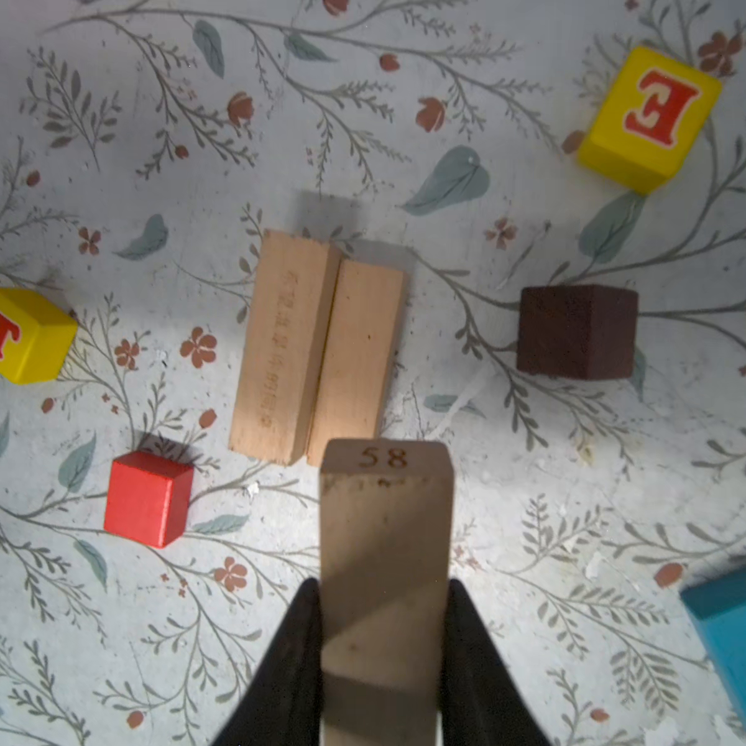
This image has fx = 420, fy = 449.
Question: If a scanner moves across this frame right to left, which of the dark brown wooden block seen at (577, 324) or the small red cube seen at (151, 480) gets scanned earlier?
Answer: the dark brown wooden block

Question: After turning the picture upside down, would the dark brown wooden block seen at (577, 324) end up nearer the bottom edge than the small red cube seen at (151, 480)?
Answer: yes

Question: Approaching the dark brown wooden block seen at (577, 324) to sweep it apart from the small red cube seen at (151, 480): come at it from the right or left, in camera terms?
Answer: left

